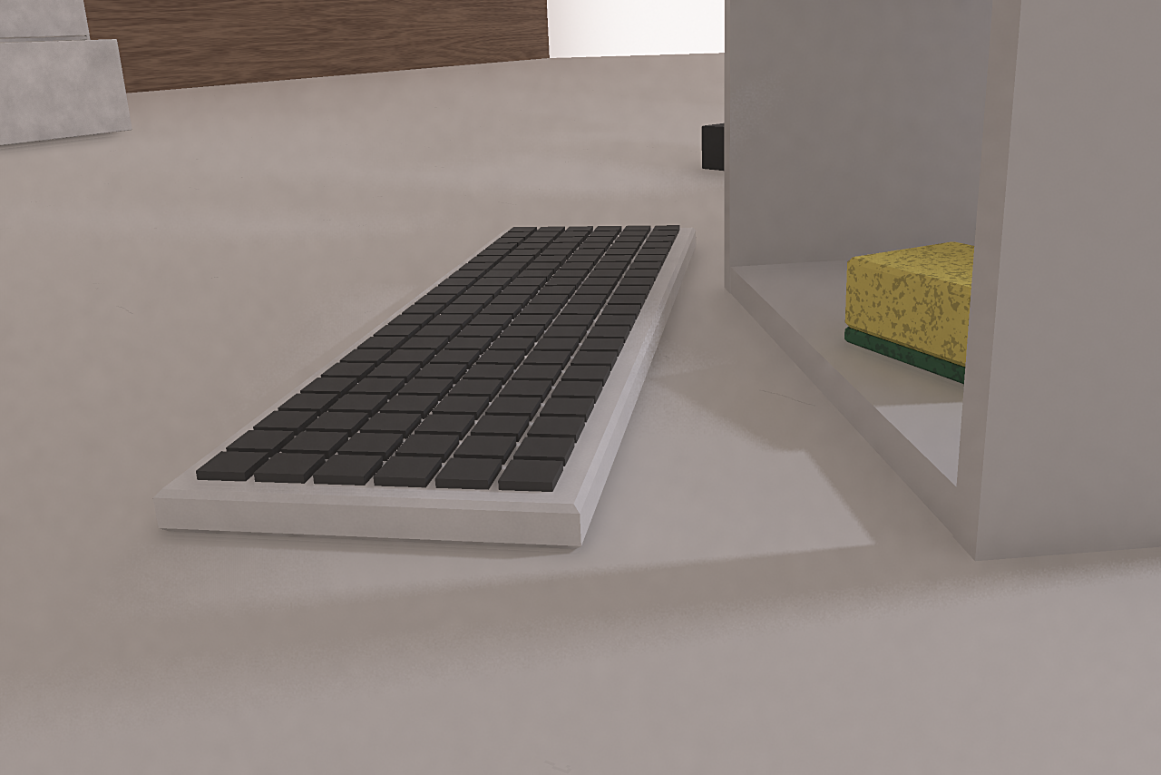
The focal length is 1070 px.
What's the camera's distance to the keyboard near (460, 404), in m? No need to be exact. Leave out the unit.
=> 0.37
If I'm looking through this camera, how far away is the spot at pixel (393, 150), in m? No need to be exact. Leave out the unit.
=> 1.41
What's the z-distance of the spot at pixel (1081, 136) from the camera, in m? No need to be exact. Leave out the unit.
=> 0.25
What's the camera depth reading for the spot at pixel (916, 238), in m? No need to be exact. Leave out the unit.
=> 0.58
The spot at pixel (630, 348) — depth, in m? No need to be exact. Leave out the unit.
=> 0.44
What's the distance to the spot at pixel (337, 130) from the camera position, in m? No need to be exact. Leave out the unit.
=> 1.77
